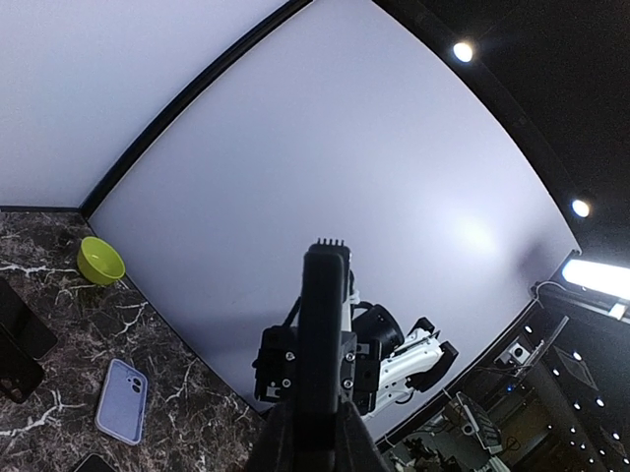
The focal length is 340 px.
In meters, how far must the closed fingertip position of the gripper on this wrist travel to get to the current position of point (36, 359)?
0.47

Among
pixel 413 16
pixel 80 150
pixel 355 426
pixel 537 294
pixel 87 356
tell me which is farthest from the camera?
pixel 413 16

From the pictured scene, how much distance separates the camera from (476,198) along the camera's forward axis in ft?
2.47

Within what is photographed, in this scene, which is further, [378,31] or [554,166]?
[554,166]

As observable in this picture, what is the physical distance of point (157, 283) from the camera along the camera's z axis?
0.80m

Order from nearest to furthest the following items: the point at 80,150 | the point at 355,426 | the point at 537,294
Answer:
1. the point at 355,426
2. the point at 80,150
3. the point at 537,294

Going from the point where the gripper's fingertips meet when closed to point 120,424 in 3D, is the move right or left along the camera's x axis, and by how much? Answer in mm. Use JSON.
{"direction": "left", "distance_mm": 279}

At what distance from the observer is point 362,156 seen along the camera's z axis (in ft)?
2.50

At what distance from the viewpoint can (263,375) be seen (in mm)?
264

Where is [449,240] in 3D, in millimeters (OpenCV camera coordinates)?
(340, 8, 761)

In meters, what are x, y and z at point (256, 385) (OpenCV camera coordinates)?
(-0.042, 0.124, 0.261)

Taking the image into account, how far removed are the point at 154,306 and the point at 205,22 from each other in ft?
2.27

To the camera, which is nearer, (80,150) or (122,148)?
(80,150)

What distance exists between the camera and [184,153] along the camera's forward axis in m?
0.79

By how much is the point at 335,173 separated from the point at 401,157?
16.1cm

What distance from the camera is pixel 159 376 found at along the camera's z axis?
1.856 ft

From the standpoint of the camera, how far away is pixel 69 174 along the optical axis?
2.072ft

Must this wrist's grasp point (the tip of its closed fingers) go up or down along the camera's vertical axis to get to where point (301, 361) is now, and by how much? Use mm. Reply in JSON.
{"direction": "up", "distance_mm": 20}

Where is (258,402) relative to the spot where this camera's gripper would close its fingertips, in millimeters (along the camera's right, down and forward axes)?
(-128, 374, 706)

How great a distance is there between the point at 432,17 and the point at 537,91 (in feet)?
3.17

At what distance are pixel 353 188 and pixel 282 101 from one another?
271 millimetres

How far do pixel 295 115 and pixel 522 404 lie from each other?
5929 millimetres

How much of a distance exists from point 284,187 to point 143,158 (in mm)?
385

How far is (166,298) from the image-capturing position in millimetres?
803

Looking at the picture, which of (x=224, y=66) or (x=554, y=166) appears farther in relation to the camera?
(x=554, y=166)

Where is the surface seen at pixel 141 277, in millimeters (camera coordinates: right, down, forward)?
(-432, 106, 805)

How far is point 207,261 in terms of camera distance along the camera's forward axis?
2.602 feet
